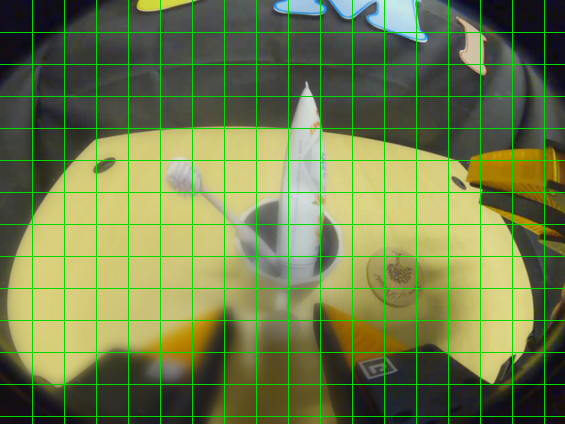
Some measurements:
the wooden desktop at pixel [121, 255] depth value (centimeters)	21.7
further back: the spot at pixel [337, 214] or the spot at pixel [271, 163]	spot at pixel [271, 163]
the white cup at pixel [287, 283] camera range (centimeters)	12.8
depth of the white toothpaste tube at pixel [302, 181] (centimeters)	13.6
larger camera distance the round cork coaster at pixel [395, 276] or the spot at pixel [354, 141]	spot at pixel [354, 141]
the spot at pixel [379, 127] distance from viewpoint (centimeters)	52.6
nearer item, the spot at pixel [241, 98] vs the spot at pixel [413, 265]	spot at pixel [413, 265]
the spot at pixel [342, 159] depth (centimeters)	43.1
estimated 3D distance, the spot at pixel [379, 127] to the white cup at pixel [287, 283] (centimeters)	58.2
